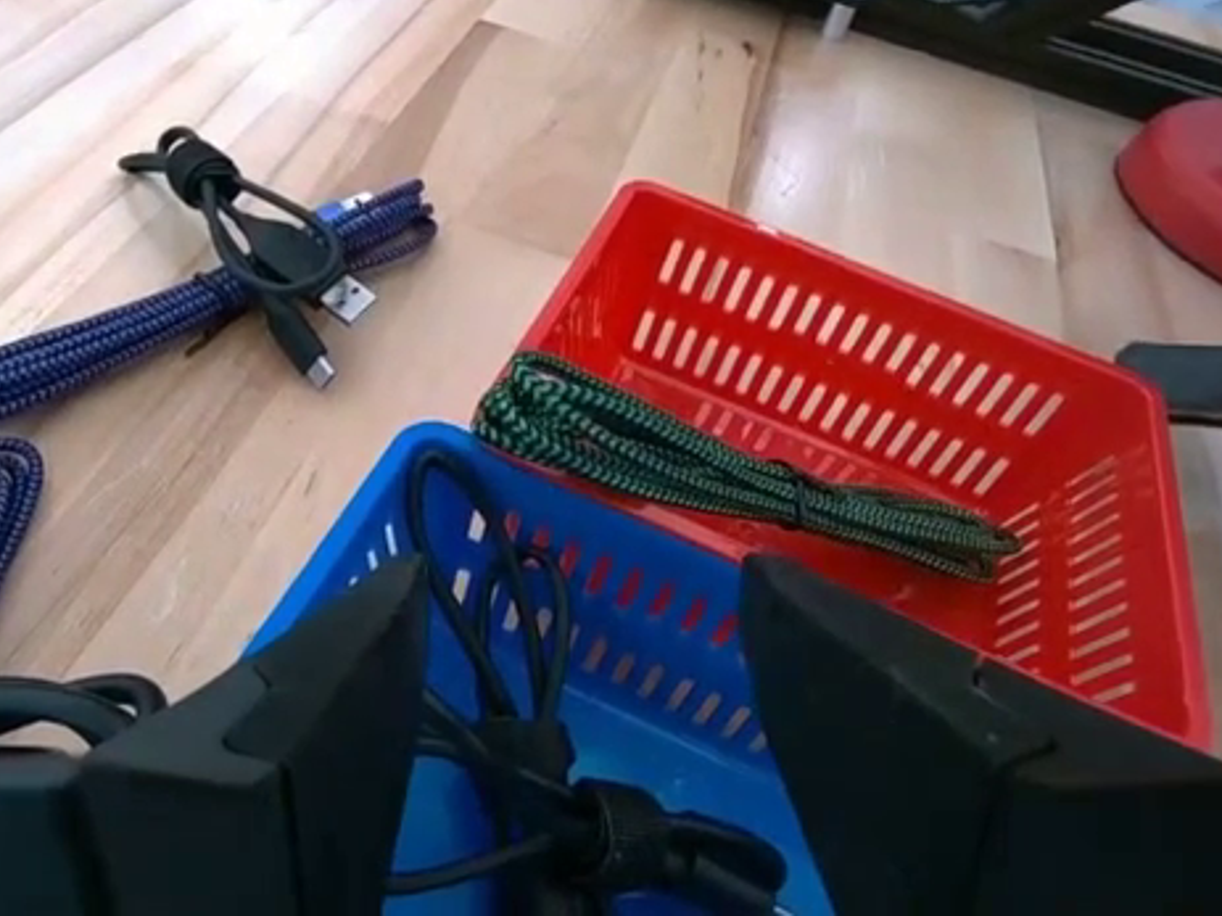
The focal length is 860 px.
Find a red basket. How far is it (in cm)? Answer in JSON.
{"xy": [843, 373], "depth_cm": 25.0}
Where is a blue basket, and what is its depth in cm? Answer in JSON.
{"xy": [669, 735], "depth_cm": 20.3}
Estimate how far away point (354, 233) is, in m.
0.271
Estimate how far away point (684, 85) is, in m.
0.401
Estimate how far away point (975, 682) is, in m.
0.070
